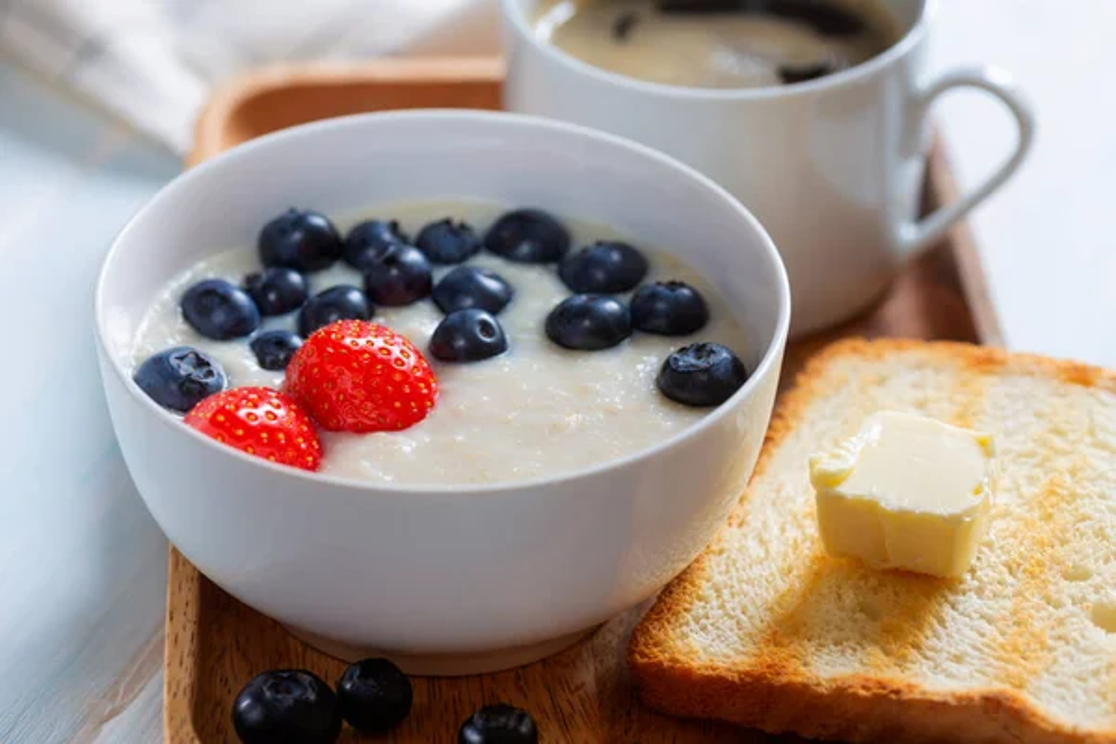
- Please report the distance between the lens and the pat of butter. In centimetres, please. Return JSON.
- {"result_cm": 40.1}
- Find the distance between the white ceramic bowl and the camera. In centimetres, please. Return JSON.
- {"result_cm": 35.8}
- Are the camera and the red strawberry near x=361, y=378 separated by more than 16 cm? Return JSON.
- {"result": true}
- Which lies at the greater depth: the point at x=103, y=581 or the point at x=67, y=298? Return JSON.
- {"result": "point at x=67, y=298"}
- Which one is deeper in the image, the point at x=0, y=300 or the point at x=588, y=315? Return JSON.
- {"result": "point at x=0, y=300"}
